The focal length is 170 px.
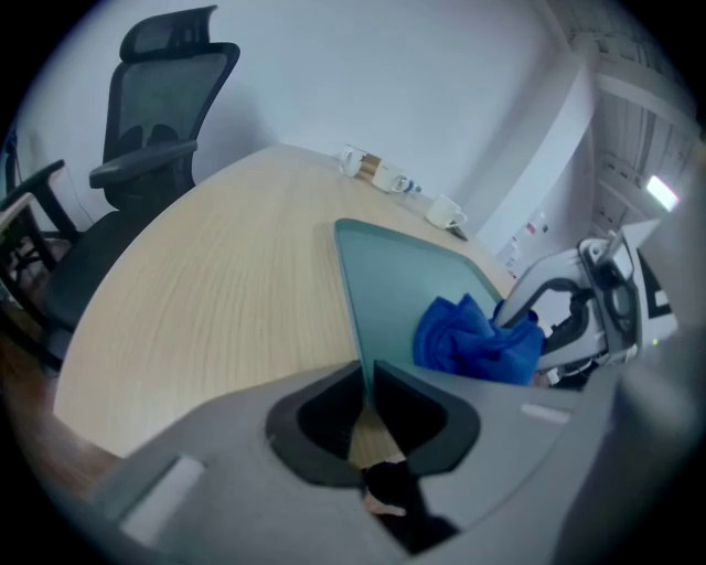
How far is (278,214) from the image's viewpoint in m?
0.199

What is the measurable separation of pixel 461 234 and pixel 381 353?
1.850 feet

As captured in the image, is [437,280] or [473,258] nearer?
[437,280]

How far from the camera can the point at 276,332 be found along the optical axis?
10.4 cm

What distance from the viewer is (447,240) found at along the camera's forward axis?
0.430 metres

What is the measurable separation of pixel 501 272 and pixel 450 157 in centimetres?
77.6

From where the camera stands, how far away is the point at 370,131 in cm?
65.9

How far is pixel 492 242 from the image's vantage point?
1056 mm

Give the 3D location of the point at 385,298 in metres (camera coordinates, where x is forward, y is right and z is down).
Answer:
(0.168, 0.029, 0.019)

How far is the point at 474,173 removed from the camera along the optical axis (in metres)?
0.877

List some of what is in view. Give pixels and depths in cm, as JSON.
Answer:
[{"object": "cloth", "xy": [474, 337], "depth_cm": 10.2}]

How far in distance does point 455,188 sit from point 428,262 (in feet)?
3.463

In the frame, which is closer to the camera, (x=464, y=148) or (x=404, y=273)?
(x=404, y=273)

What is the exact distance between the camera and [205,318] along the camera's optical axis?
0.285 feet

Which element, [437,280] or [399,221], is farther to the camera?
[399,221]

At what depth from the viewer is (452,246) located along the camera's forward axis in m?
0.412

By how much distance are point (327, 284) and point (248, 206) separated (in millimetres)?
156

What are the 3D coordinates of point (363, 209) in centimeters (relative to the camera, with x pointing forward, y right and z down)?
(32.5, 1.4, -14.6)
